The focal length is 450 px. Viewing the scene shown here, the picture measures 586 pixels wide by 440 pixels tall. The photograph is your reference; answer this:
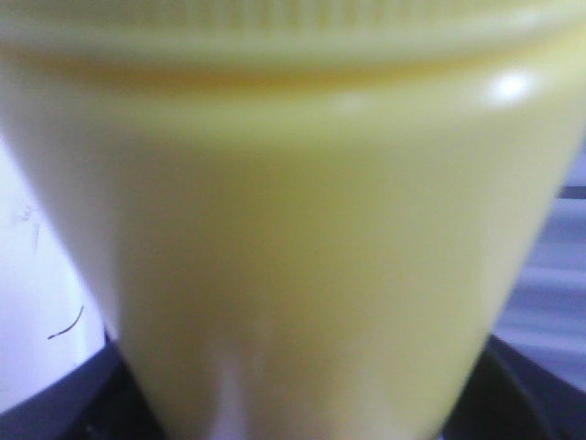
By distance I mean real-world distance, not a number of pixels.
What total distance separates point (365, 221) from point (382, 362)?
0.02m

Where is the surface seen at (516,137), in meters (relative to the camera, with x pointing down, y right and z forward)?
(-0.011, 0.034, 0.067)

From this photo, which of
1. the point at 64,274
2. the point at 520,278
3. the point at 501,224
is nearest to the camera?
the point at 501,224

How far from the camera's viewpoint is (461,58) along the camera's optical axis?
0.07 m

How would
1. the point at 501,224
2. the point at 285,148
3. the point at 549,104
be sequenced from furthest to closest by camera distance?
the point at 549,104
the point at 501,224
the point at 285,148

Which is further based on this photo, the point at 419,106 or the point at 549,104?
the point at 549,104

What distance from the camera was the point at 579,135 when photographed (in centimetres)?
10.0

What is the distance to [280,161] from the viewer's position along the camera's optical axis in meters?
0.05

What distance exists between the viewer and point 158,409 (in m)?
0.07

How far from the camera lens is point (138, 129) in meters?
0.05

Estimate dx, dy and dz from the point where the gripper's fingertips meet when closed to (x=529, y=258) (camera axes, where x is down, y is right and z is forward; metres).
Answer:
(0.051, 0.397, 0.643)

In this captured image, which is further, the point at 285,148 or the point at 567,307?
the point at 567,307

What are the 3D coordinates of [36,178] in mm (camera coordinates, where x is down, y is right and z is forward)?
(-4, -34, 62)

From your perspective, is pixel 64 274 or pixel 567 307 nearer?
pixel 64 274

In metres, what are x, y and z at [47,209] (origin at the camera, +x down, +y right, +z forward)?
(0.000, -0.032, 0.061)

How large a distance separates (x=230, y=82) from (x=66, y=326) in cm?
27.2

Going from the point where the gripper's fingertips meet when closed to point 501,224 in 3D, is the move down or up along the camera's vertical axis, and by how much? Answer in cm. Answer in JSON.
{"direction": "up", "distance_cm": 3.0}

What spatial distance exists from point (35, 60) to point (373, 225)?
50 millimetres

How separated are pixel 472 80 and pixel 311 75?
0.03m

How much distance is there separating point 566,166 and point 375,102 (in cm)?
7.5

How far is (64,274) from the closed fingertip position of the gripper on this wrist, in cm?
21.0

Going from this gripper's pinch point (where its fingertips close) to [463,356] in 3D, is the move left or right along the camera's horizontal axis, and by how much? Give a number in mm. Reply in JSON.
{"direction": "right", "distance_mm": 23}

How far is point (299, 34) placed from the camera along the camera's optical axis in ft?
0.18

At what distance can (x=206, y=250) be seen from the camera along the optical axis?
0.156ft

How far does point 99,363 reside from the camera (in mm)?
61

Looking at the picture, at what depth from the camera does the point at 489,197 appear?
62 millimetres
